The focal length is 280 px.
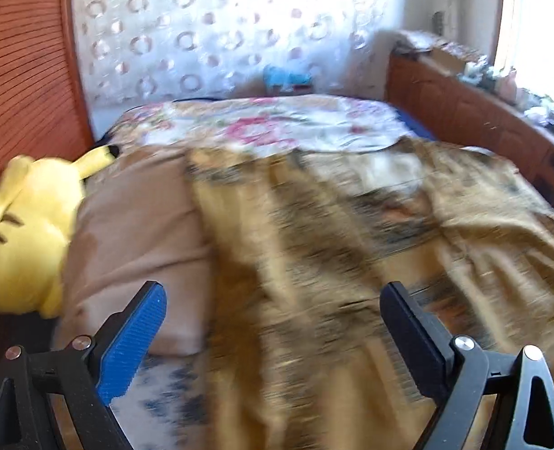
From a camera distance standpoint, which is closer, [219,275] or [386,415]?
[386,415]

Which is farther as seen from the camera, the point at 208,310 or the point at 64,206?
the point at 64,206

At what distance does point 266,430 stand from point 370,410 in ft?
0.21

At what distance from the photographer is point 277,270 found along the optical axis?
20.1 cm

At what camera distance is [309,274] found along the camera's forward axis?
20.8 cm

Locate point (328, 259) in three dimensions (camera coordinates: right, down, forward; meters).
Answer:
(0.041, 0.028, 0.221)

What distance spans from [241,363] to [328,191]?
189 millimetres

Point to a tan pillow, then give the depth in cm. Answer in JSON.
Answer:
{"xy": [134, 242], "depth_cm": 19.2}

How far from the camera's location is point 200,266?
18.6 cm

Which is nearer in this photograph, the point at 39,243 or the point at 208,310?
the point at 208,310

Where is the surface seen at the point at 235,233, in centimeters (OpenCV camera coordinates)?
(-2.7, 0.6, 18.3)

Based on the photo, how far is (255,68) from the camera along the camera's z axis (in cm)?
161.1

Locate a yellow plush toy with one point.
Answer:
(26, 233)

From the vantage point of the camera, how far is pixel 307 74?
1.69m

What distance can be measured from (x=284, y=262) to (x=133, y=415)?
15.8 centimetres

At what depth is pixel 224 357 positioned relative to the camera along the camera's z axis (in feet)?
0.51

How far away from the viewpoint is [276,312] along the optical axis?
0.548ft

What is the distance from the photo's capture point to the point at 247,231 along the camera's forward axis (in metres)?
0.18

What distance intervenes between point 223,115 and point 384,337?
1.05 metres
